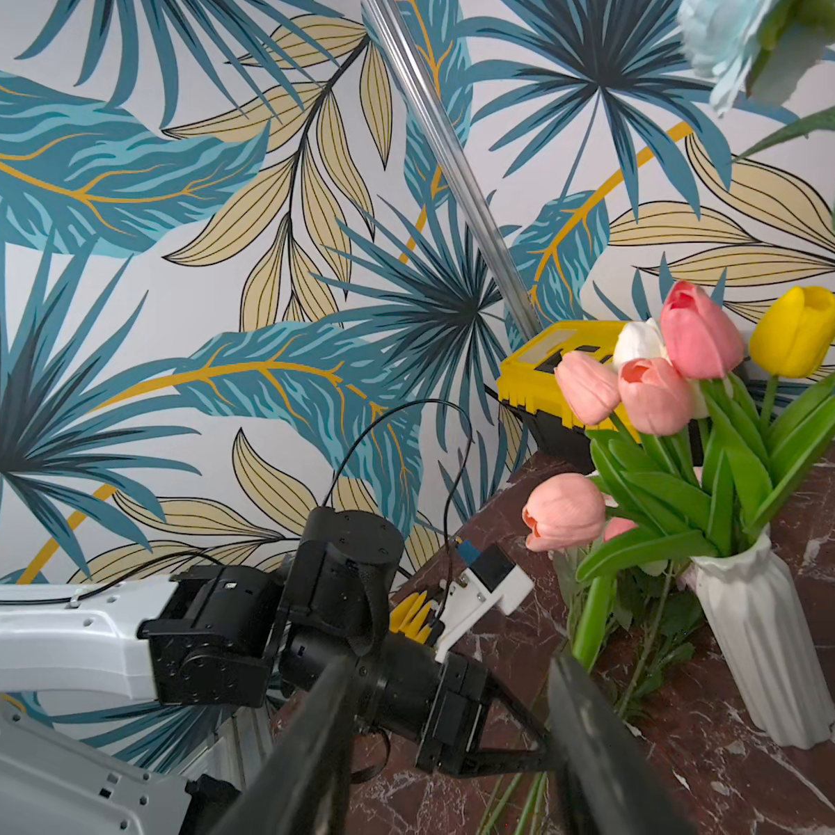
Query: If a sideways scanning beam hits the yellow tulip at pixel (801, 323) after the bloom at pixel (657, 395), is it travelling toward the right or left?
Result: right
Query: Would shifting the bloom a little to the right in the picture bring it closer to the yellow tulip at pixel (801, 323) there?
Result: yes
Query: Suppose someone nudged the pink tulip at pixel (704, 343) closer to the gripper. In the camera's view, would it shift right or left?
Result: left
